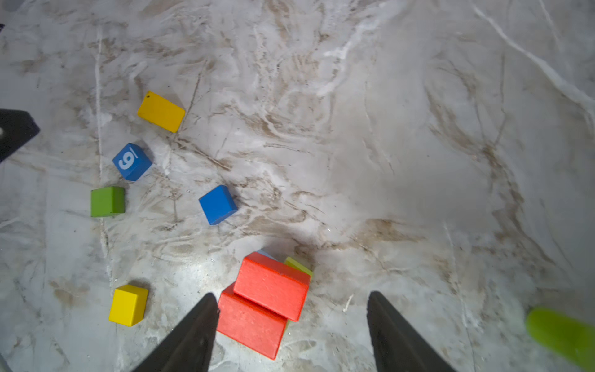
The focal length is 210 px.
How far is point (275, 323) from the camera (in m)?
0.167
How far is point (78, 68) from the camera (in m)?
0.291
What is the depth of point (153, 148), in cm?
25.8
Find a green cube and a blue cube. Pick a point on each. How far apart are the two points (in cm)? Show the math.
Green cube: at (108, 197), depth ≈ 23.9 cm
Blue cube: at (218, 204), depth ≈ 22.0 cm
Difference across the image ≈ 13.3 cm
Depth difference = 23.9 − 22.0 = 1.9 cm
Straight-line distance = √(difference across the image² + depth difference²) = √(13.3² + 1.9²) = 13.4 cm
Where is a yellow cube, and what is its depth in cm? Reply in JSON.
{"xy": [127, 313], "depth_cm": 21.8}
